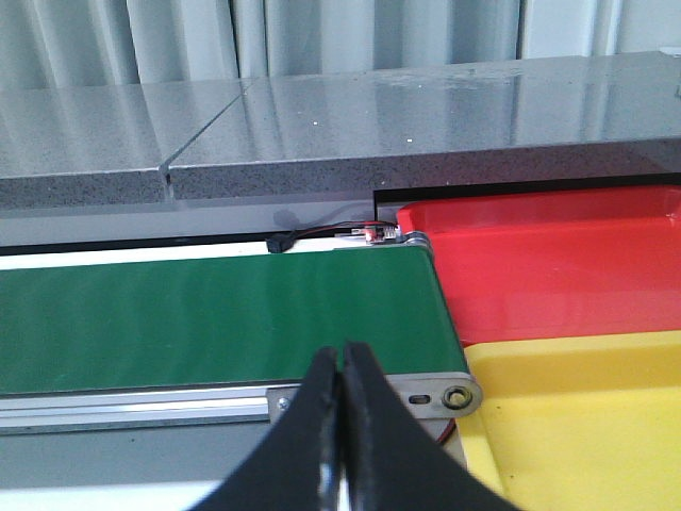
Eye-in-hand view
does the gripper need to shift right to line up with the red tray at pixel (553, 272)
Yes.
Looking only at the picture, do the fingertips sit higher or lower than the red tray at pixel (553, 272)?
Lower.
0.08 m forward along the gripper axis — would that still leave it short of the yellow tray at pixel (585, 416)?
Yes.
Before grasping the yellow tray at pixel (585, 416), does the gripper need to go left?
No.
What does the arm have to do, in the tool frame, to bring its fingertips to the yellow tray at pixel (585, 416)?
Right by 0.151 m, down by 0.143 m, forward by 0.166 m.
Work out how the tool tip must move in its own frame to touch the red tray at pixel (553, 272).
Right by 0.199 m, down by 0.124 m, forward by 0.344 m.
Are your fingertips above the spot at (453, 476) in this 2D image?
Yes.
